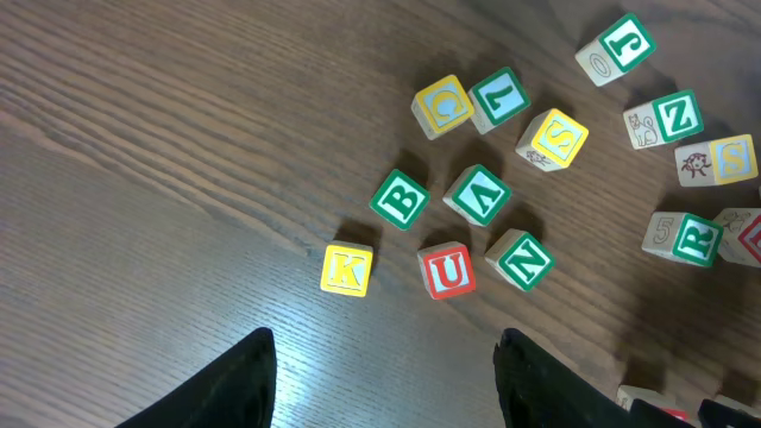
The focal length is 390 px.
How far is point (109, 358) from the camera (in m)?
0.276
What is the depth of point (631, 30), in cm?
25.1
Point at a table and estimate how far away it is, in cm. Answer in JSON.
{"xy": [144, 178], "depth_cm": 27.3}
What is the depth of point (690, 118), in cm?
25.4
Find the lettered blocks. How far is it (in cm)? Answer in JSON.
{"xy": [451, 272], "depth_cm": 25.2}
